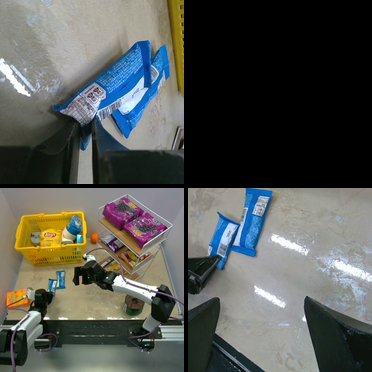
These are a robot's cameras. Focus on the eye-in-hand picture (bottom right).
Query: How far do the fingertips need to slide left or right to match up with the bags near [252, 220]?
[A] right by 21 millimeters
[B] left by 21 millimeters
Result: [B] left by 21 millimeters
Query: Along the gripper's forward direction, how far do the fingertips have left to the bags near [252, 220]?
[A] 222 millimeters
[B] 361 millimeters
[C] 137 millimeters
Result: [A] 222 millimeters
